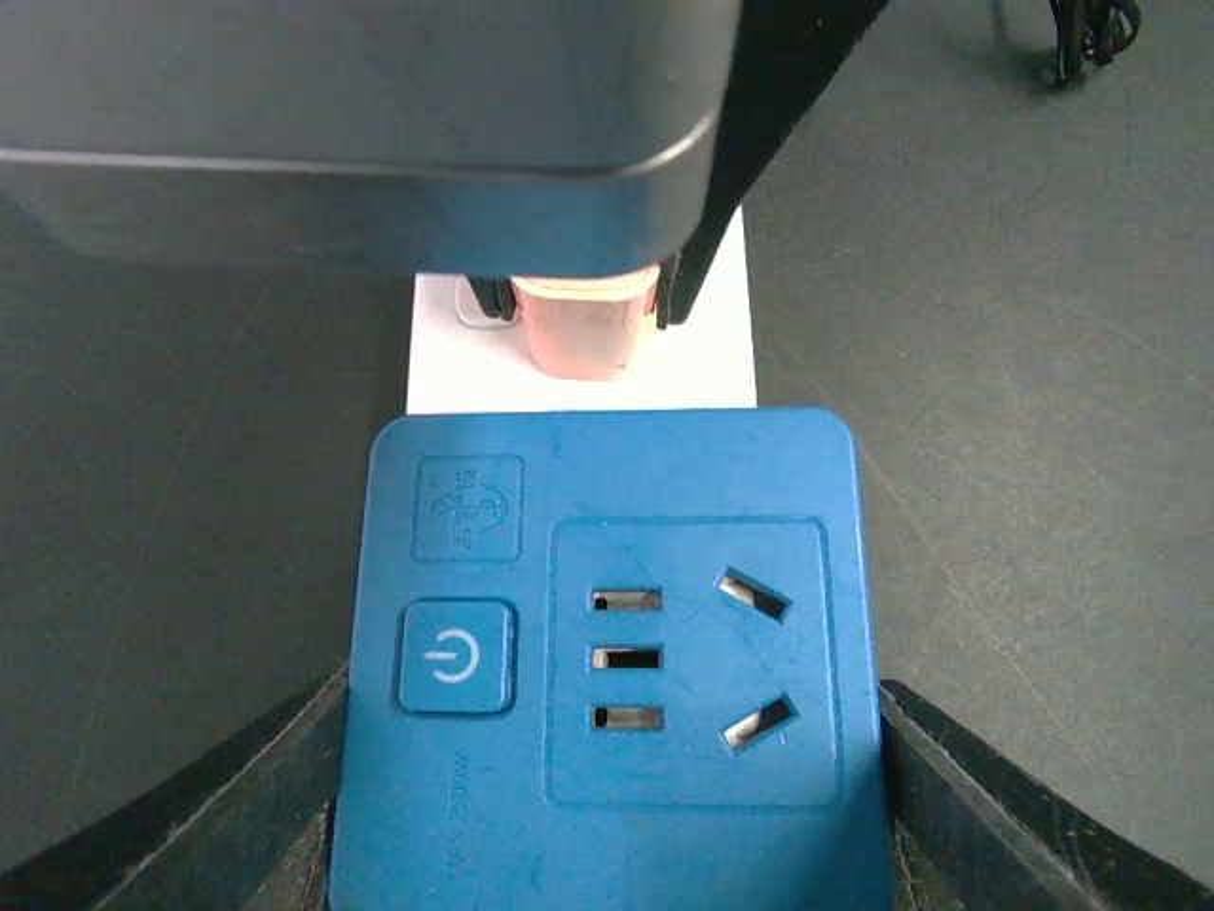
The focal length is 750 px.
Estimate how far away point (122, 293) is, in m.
0.207
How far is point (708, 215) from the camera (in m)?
0.116
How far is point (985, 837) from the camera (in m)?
0.066
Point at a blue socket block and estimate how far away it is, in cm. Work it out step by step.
Location: (613, 684)
Endpoints: (351, 659), (871, 659)
Size in the image = 871 - 351 = 520 px
Actual size ≈ 5.8 cm
Depth = focal length * actual size / size in the image = 750 * 5.8 / 520 = 8.4 cm
